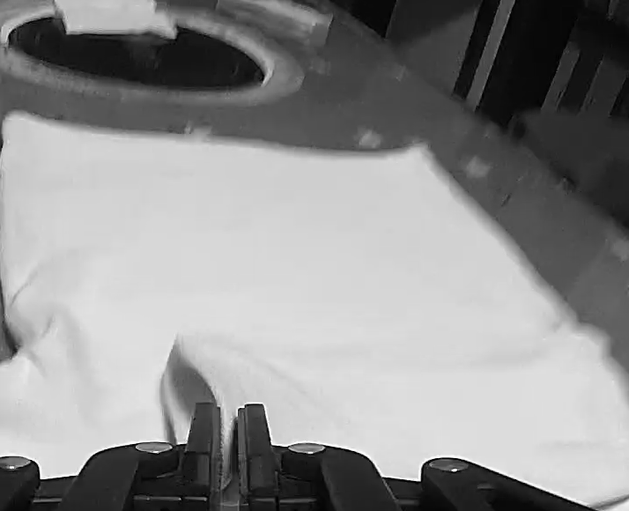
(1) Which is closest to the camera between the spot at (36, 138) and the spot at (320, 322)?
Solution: the spot at (320, 322)
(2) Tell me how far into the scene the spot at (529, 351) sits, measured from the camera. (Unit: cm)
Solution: 31.0 cm
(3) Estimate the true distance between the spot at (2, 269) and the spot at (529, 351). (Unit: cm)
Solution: 24.6 cm
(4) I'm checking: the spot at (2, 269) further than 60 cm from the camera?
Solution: no
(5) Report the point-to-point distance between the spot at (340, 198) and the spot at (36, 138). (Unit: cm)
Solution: 17.9 cm
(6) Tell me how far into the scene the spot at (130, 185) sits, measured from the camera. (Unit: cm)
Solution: 32.9 cm
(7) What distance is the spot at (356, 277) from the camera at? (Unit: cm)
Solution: 32.2 cm
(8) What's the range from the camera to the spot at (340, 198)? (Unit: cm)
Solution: 39.0 cm
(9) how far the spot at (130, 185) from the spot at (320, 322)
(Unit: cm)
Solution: 12.6 cm
